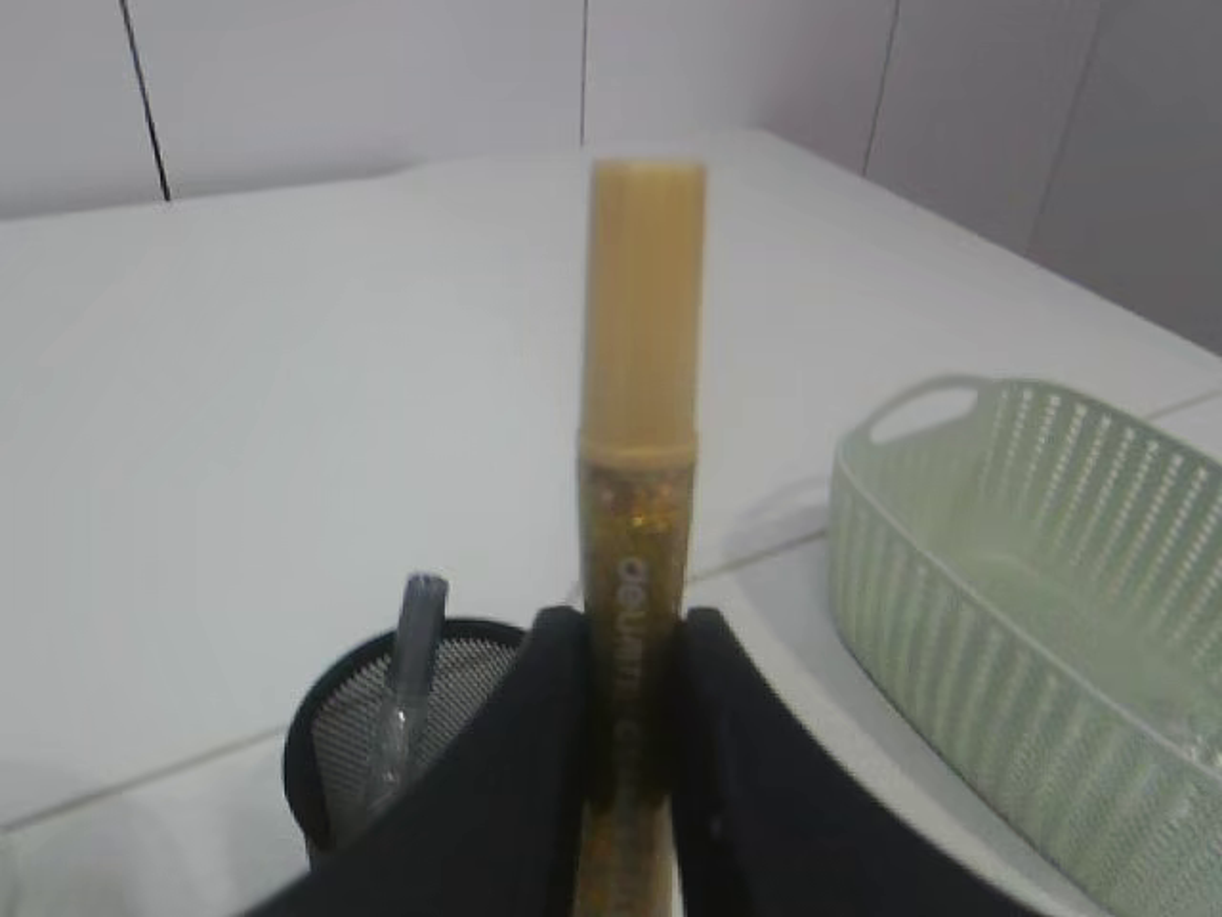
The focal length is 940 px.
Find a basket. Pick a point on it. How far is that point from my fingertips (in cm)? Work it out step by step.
Where the fingertips would meet: at (629, 675), depth ≈ 12.0 cm
Basket: at (1041, 575), depth ≈ 46.3 cm
Ahead = object depth - fingertip depth = 46.3 - 12.0 = 34.3 cm
Right of the fingertips ≈ 20.8 cm
Down from the fingertips ≈ 4.1 cm
Total distance = √(ahead² + right² + down²) = √(34.3² + 20.8² + 4.1²) = 40.3 cm
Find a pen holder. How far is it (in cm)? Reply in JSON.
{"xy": [354, 734], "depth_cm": 27.2}
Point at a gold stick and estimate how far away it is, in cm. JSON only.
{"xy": [640, 402], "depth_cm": 10.0}
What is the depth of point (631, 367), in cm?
9.9
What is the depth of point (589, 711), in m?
0.11
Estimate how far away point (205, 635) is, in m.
0.41
